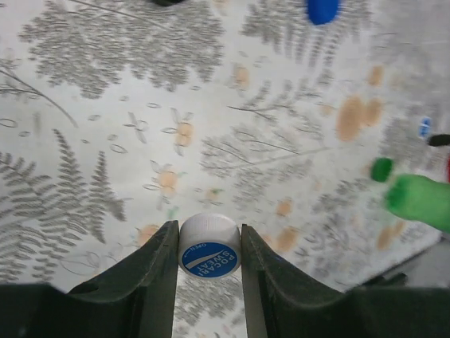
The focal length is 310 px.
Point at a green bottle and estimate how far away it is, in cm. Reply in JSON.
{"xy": [435, 206], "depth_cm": 37.7}
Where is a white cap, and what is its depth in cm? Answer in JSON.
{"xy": [209, 248], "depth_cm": 13.3}
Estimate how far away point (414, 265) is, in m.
0.565
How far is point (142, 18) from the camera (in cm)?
18.0
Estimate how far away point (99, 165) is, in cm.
19.0
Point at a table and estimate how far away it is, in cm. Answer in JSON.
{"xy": [85, 96], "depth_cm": 17.5}
